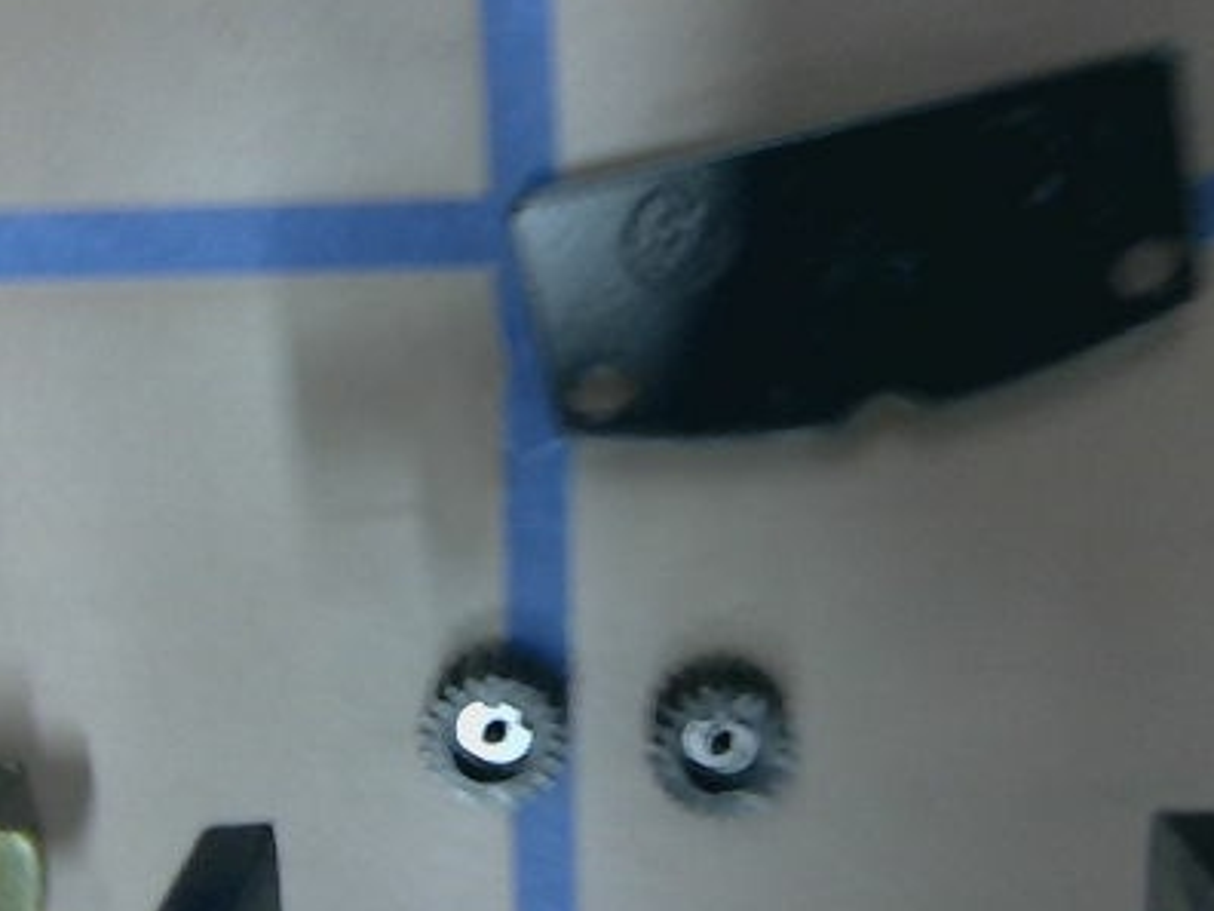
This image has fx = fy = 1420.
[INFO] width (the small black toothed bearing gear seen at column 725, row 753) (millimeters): 21
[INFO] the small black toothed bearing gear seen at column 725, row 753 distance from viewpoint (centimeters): 20.9
